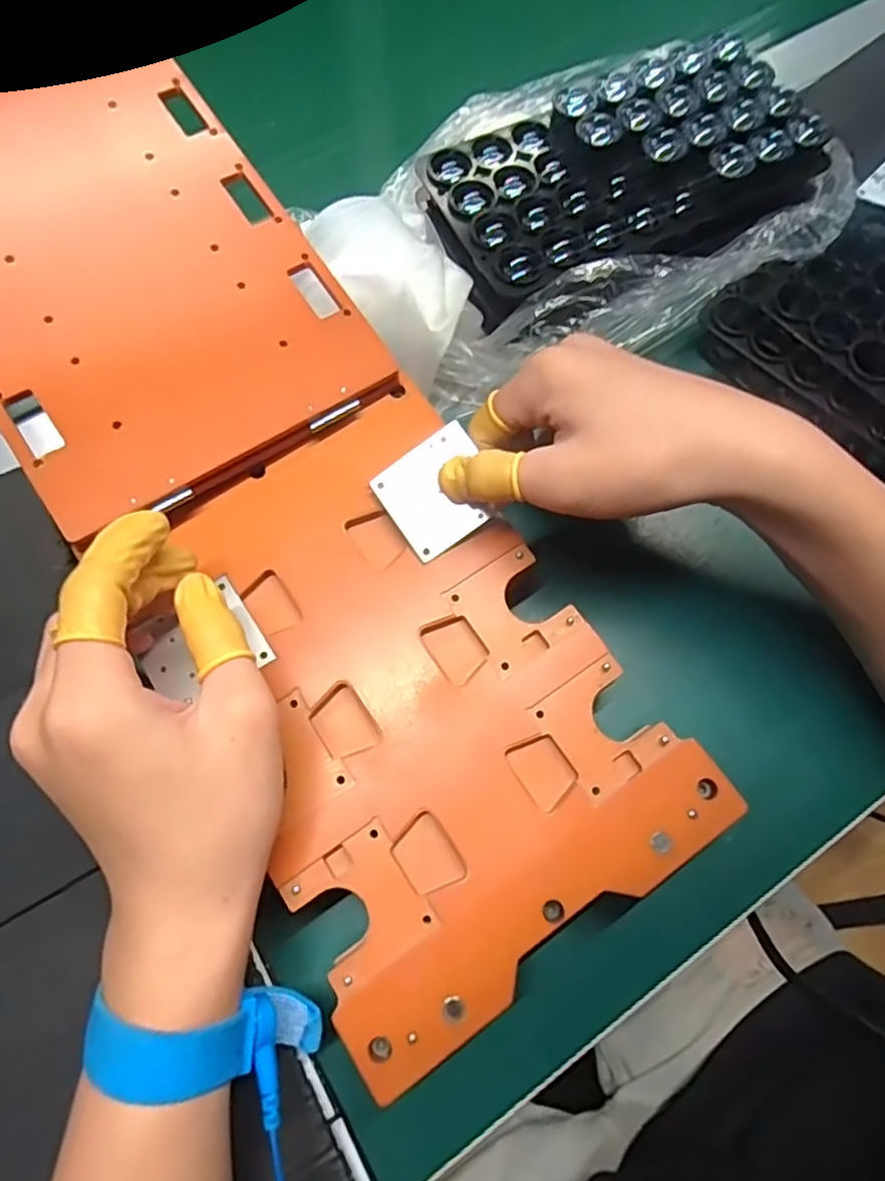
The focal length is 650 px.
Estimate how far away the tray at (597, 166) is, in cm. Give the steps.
Edges: (443, 248), (818, 116)
Physical size ≈ 19.6 cm
Size in pixels = sqrt((818 - 443)^2 + (248 - 116)^2) = 398 px
Depth = focal length * physical size / size in pixels = 650 * 19.6 / 398 = 32.0 cm
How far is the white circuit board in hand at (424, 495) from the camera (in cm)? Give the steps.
Edges: (383, 509), (475, 445)
Physical size ≈ 4.9 cm
Size in pixels = sqrt((475 - 383)^2 + (509 - 445)^2) = 112 px
Depth = focal length * physical size / size in pixels = 650 * 4.9 / 112 = 28.4 cm
